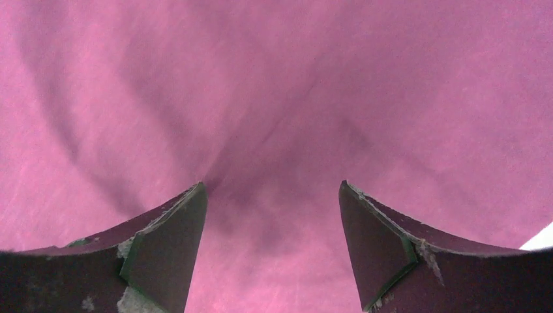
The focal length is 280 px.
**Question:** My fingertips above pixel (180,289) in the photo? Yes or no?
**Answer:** Yes.

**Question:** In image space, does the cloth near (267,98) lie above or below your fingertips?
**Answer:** Above.

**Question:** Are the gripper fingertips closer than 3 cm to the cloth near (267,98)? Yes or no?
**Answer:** No.

